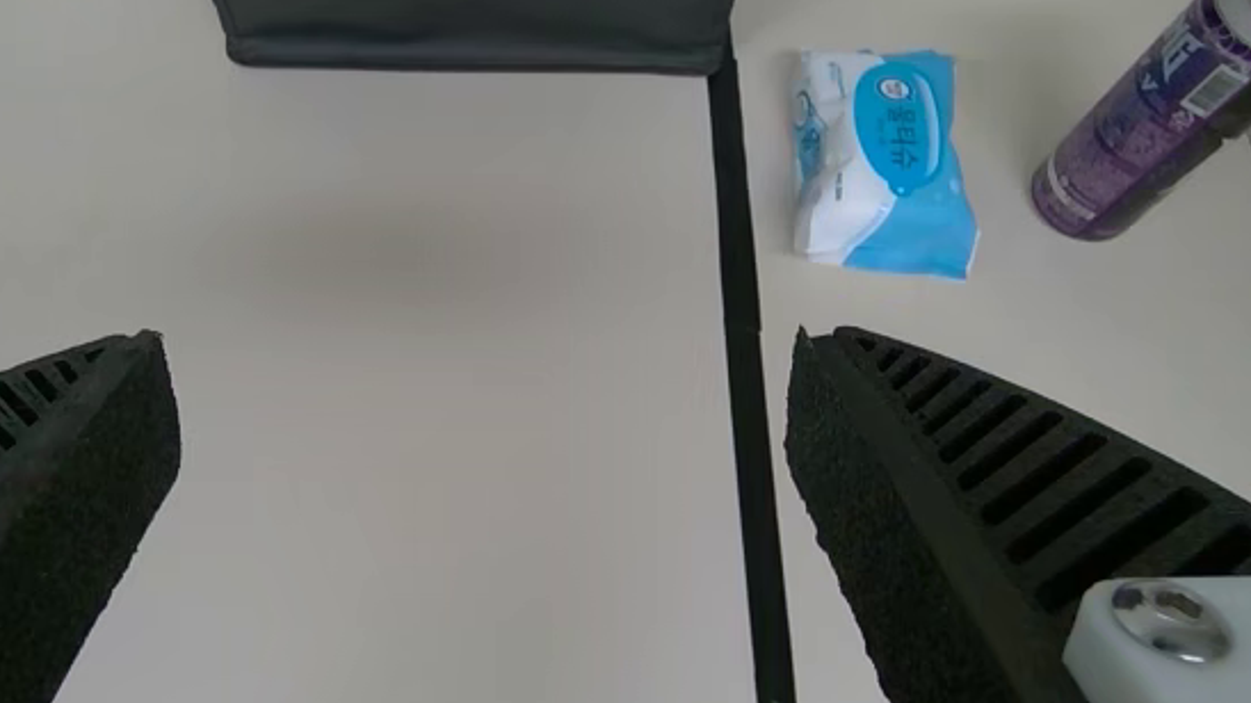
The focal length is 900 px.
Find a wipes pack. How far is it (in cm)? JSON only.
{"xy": [882, 197], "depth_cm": 44.8}
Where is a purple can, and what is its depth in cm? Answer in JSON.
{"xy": [1201, 83], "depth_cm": 38.3}
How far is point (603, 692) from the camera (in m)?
0.398
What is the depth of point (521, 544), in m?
0.425
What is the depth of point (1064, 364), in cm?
46.8
